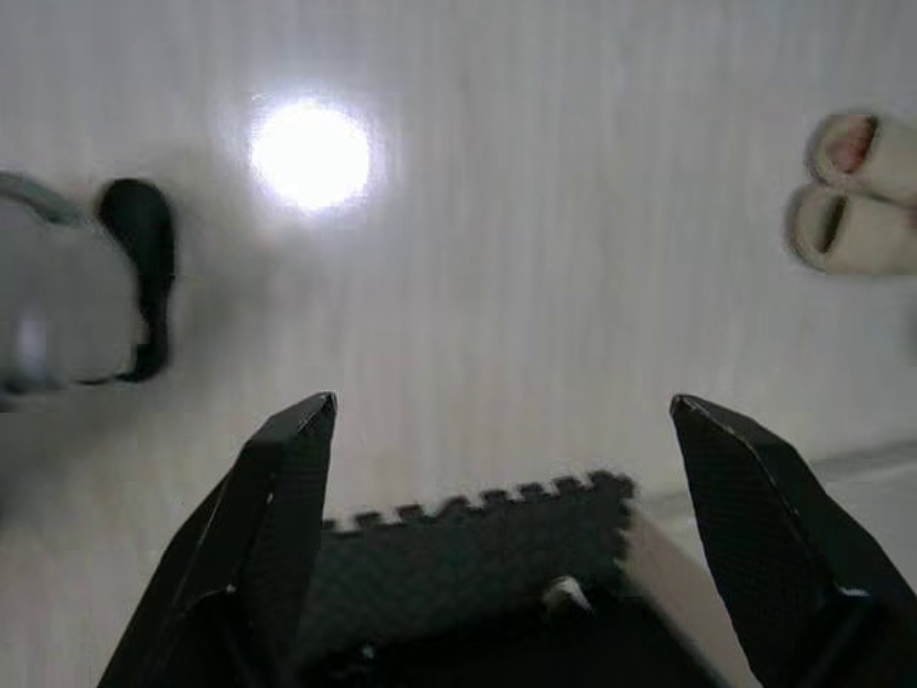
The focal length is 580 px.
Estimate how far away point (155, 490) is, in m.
0.636
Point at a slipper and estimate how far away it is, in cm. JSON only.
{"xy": [841, 232], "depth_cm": 78.3}
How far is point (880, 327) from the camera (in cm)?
92.9
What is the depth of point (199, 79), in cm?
56.8
